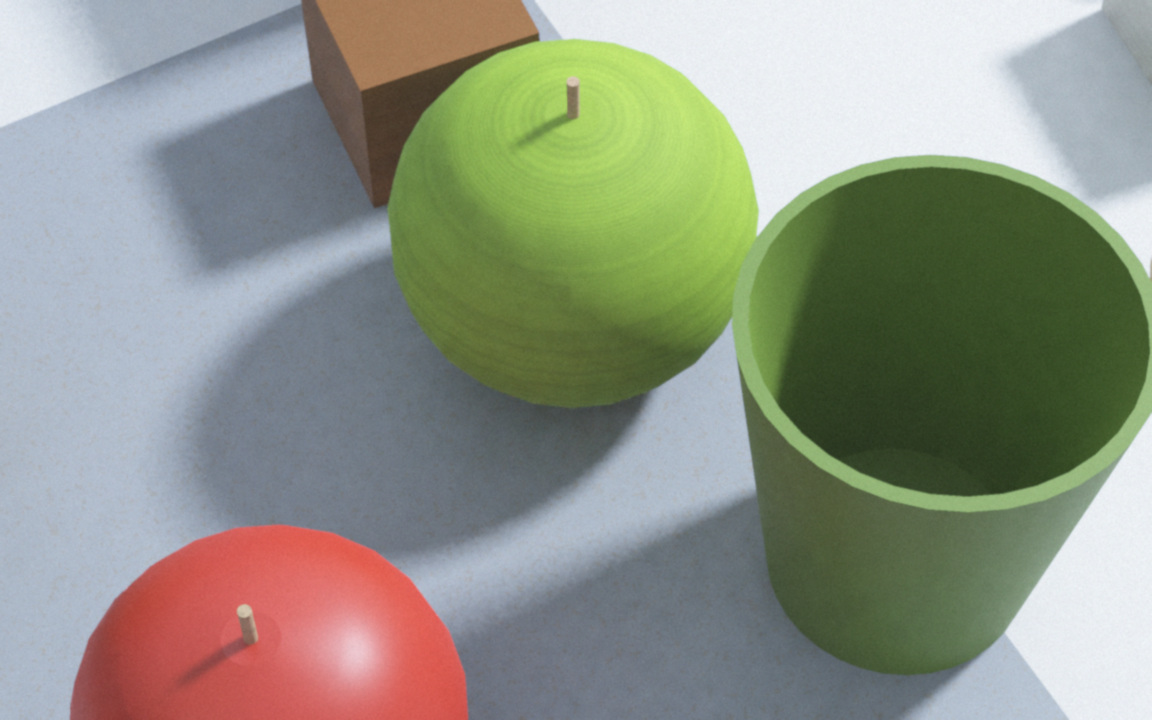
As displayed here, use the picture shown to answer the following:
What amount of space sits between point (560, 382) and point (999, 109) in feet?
0.48

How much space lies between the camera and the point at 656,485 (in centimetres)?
52.3

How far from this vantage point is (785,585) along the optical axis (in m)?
0.49

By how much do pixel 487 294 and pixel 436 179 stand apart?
0.03m

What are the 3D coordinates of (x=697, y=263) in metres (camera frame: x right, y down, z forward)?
(0.024, -0.019, 0.489)

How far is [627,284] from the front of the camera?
48.2 centimetres

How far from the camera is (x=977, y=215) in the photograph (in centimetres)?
46.9

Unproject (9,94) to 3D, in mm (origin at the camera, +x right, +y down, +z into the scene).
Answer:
(-135, -63, 584)

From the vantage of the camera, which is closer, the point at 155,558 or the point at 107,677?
the point at 107,677

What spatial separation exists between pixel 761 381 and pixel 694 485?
0.301 ft

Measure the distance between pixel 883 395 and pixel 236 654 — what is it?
0.16 meters

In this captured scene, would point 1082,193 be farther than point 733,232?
Yes

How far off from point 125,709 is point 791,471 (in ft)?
0.41

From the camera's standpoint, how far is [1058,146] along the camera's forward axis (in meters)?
0.57

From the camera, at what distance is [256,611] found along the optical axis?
43.0 centimetres

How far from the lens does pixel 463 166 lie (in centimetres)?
48.7

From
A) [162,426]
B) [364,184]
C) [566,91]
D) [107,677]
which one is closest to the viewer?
[107,677]

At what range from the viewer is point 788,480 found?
44.2 centimetres

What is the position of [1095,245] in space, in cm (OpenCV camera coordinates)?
(9.7, -2.1, 45.5)

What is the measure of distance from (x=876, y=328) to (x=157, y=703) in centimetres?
16.4

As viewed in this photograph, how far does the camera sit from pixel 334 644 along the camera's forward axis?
428mm

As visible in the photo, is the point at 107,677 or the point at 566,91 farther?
the point at 566,91

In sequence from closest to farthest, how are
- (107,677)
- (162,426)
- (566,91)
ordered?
(107,677)
(566,91)
(162,426)
